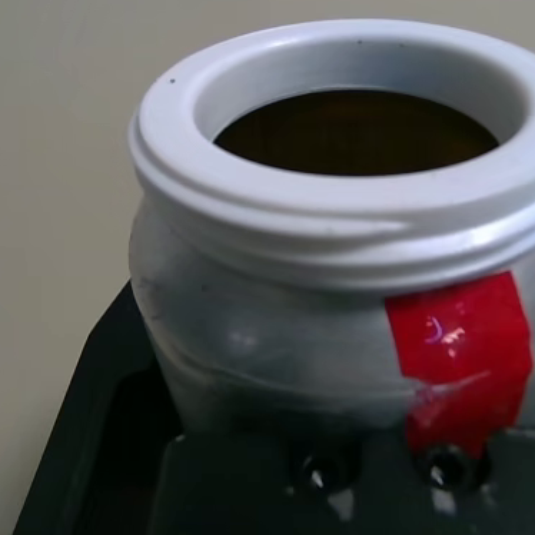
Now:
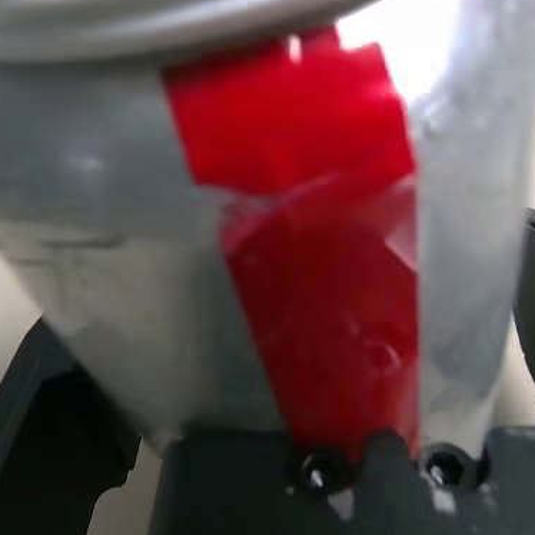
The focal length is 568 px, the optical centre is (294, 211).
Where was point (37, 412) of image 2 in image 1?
on the gripper
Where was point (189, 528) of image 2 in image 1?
on the gripper
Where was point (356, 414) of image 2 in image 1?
out of view
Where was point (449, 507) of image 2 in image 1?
on the gripper
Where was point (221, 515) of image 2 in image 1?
on the gripper
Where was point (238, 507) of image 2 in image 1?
on the gripper
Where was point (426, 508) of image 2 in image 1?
on the gripper
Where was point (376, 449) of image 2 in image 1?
on the gripper
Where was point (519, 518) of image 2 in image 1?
on the gripper
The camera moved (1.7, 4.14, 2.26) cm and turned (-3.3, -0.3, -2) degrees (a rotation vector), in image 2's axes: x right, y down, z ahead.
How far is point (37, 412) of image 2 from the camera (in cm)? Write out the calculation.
Match in image 1: it moves with the camera, so can't triangulate
Estimated depth ≈ 7.5 cm
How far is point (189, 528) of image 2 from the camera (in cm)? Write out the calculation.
Match in image 1: it moves with the camera, so can't triangulate
Estimated depth ≈ 5.5 cm
